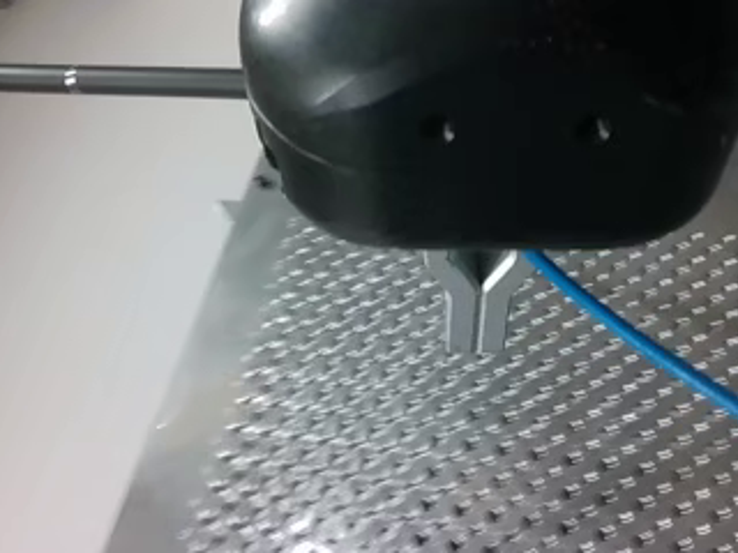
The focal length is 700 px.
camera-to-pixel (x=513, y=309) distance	0.5 m
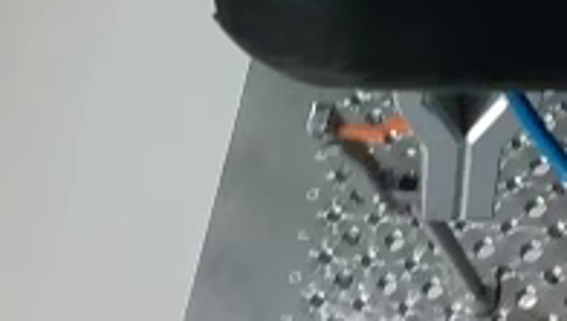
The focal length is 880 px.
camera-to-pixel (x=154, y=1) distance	1.5 m
